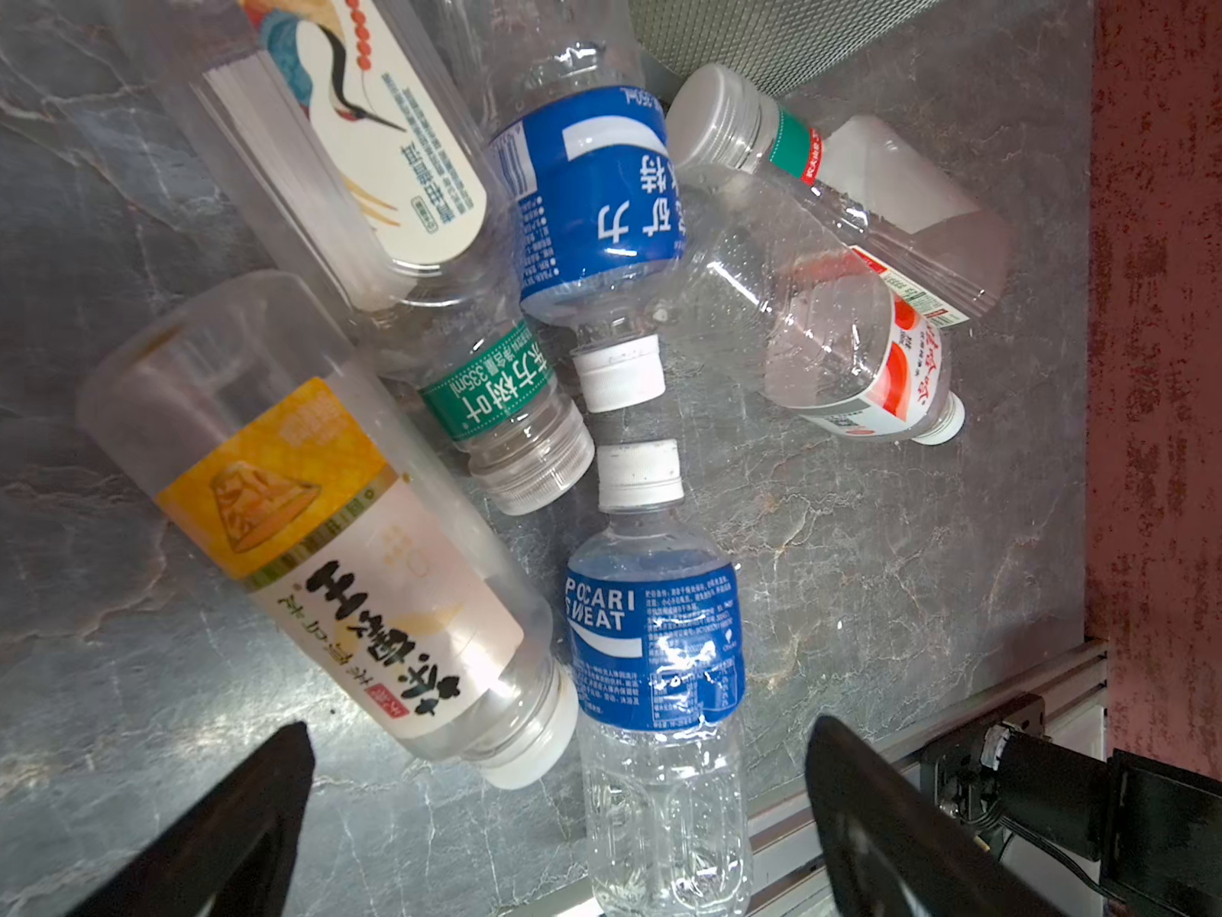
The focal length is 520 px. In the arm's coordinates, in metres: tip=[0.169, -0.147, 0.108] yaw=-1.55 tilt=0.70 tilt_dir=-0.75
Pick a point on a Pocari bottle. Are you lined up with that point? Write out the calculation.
Pocari bottle: pixel (653, 613)
Spot straight below the gripper: (465, 670)
Gap right in the picture ≈ 0.064 m
Gap up in the picture ≈ 0.004 m
Picture right, in the arm's axes = (cos(yaw), sin(yaw)) = (cos(-1.55), sin(-1.55)) = (0.021, -1.000)
Picture up, in the arm's axes = (-sin(yaw), cos(yaw)) = (1.000, 0.021)
Move = gap right × picture right + gap up × picture up = 0.064 × (0.021, -1.000) + 0.004 × (1.000, 0.021) = (0.005, -0.064) m
Goal = tip + move = (0.169, -0.147) + (0.005, -0.064) = (0.174, -0.211) m
Length of the move = √(0.005² + (-0.064)²) = 0.064 m
Lined up (within 0.02 m)? 0.064 ≥ 0.02, so no
